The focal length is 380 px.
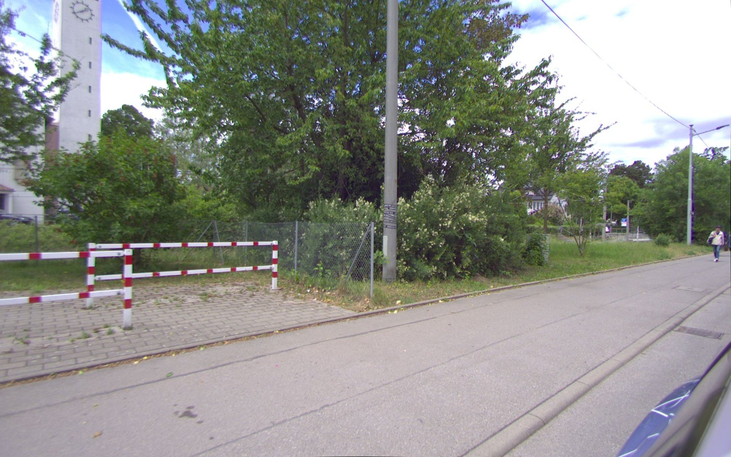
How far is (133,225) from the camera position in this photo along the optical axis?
8899 millimetres

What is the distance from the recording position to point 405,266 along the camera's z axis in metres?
8.66

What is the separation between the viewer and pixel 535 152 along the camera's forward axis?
1851 cm

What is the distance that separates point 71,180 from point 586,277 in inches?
500

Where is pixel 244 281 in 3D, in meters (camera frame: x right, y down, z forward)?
(-2.51, 1.20, 8.20)

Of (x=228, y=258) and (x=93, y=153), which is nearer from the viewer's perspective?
(x=93, y=153)

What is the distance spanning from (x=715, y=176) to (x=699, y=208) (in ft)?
8.77

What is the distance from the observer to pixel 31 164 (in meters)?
7.66

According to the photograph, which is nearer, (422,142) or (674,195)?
(422,142)

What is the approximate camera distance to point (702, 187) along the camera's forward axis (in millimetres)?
28165

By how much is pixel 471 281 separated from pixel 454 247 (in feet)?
3.21

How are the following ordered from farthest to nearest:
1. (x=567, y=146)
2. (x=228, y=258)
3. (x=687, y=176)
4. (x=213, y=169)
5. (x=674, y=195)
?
(x=674, y=195) → (x=687, y=176) → (x=567, y=146) → (x=213, y=169) → (x=228, y=258)

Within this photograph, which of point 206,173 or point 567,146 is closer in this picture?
point 206,173

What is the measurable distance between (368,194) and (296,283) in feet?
17.3

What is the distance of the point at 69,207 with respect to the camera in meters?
7.72

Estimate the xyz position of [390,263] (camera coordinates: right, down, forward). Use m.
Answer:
(0.62, 0.78, 7.78)

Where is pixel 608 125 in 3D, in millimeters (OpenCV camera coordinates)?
(11332, -4317, 17239)

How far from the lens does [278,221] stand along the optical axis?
10.6 m

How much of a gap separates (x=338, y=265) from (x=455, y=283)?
8.74ft

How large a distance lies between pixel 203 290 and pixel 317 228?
268 centimetres

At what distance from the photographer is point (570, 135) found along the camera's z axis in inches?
681

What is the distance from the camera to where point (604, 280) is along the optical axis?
10055 millimetres

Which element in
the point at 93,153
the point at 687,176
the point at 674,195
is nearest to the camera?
the point at 93,153
